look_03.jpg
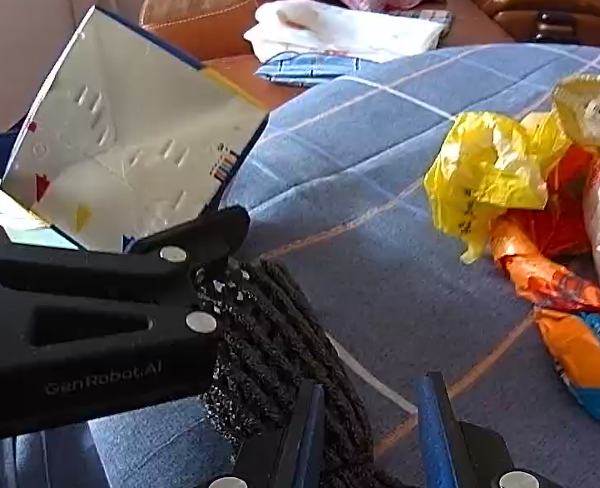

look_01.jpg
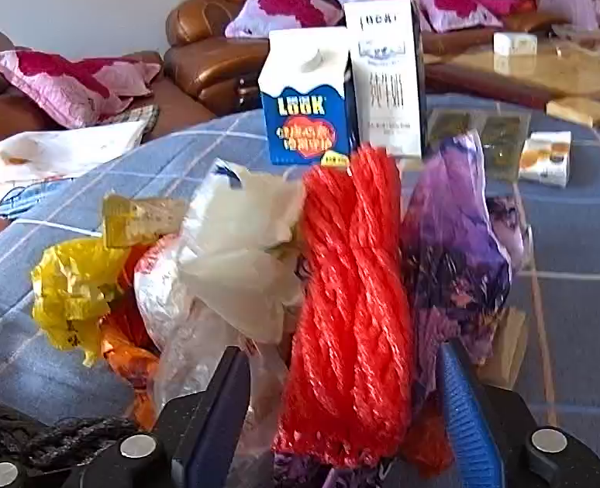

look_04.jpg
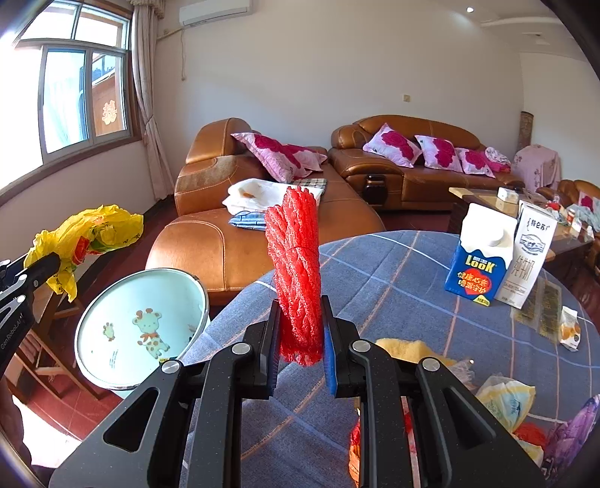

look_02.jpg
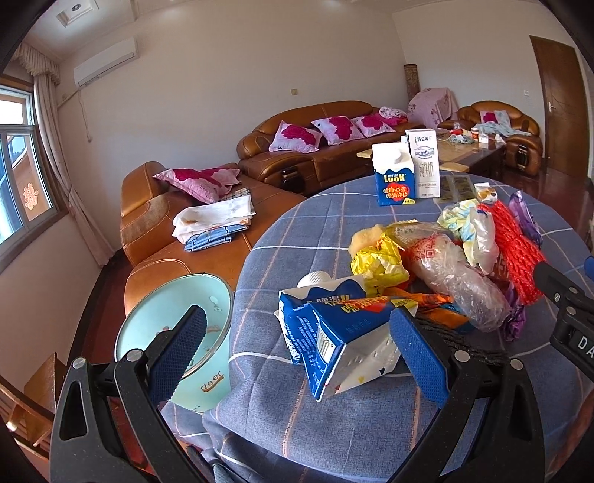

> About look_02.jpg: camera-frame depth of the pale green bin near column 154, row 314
34.8 cm
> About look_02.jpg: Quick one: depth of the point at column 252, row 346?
19.7 cm
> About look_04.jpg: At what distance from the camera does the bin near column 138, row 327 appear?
33.3 cm
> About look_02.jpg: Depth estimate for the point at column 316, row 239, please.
34.8 cm
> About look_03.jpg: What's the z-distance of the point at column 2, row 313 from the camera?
9.2 cm
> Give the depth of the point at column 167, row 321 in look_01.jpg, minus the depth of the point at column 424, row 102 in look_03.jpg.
-15.2 cm
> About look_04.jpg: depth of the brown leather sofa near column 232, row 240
84.4 cm
